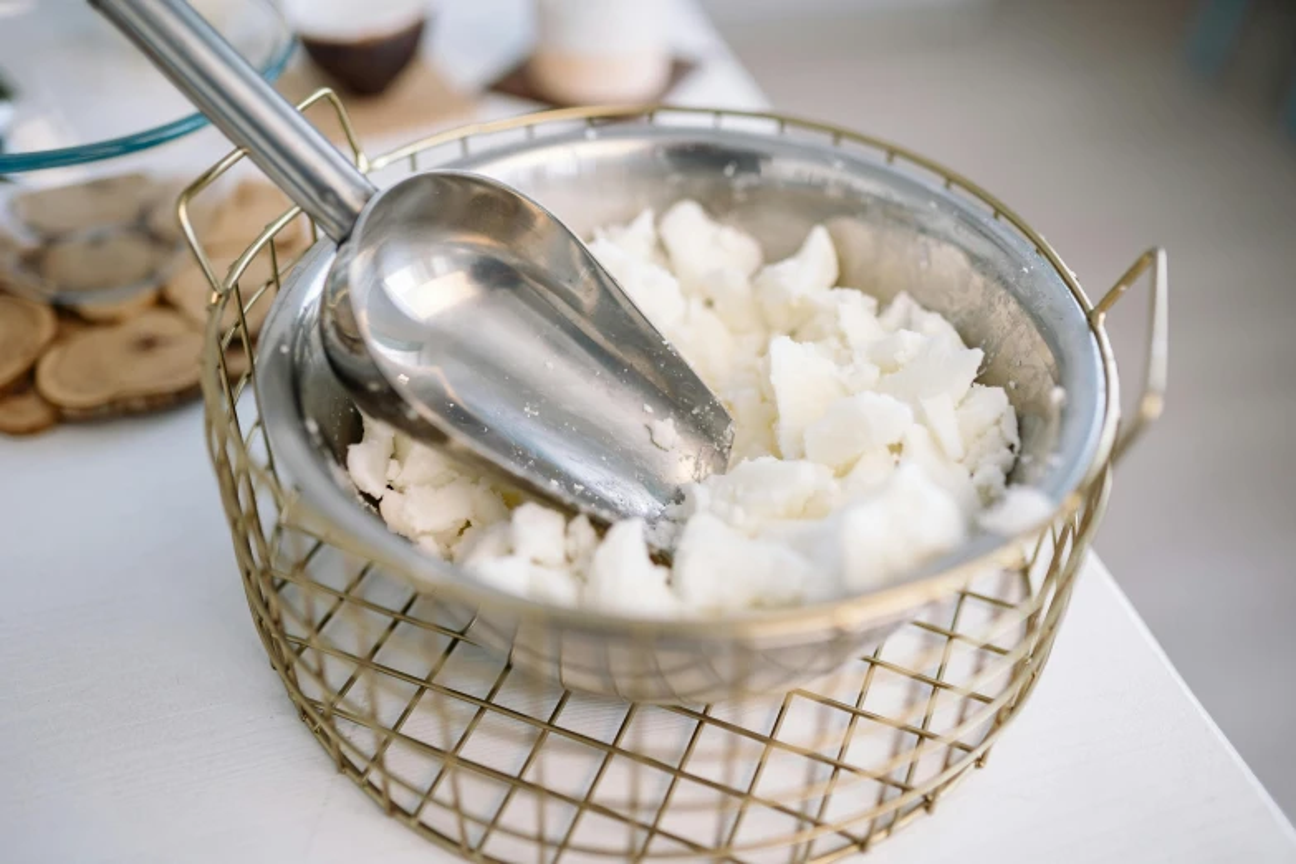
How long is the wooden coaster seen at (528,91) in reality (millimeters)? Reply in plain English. The estimated length of the wooden coaster seen at (528,91) is 101 millimeters.
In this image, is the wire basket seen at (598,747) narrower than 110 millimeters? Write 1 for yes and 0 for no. 0
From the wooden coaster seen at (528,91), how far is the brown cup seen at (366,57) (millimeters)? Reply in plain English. Between the wooden coaster seen at (528,91) and the brown cup seen at (366,57), the distance is 84 millimeters.
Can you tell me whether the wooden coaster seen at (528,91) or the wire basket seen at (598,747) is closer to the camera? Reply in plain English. Between the wire basket seen at (598,747) and the wooden coaster seen at (528,91), the nearer to the camera turns out to be the wire basket.
